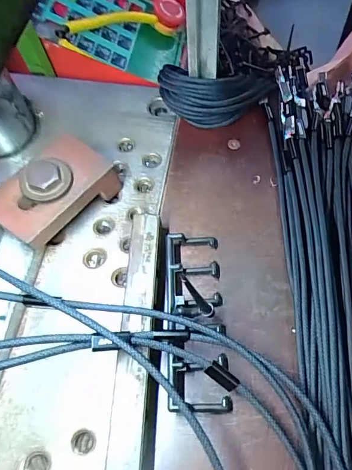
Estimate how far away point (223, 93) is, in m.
0.280
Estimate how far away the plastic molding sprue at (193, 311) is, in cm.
23.2
